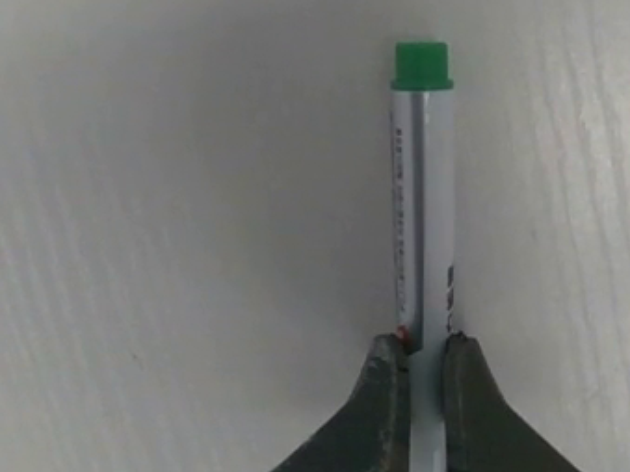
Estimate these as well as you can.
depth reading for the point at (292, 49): 0.143 m
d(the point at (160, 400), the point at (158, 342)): 0.012 m
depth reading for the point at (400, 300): 0.148 m
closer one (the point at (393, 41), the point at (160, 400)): The point at (393, 41)
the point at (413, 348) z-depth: 0.141 m
